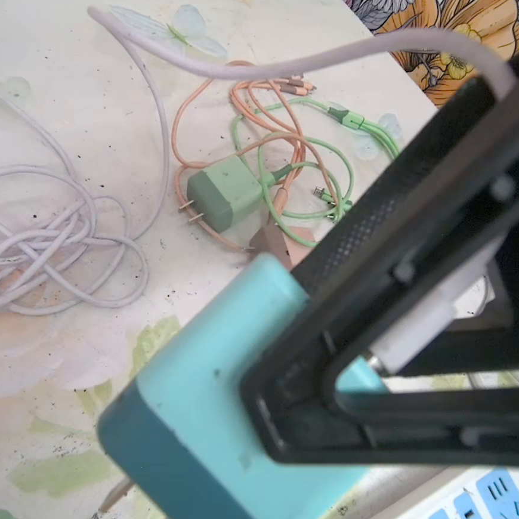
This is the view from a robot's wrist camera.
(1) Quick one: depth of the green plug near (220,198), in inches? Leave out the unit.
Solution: 11.5
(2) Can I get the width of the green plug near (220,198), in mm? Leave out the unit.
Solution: 52
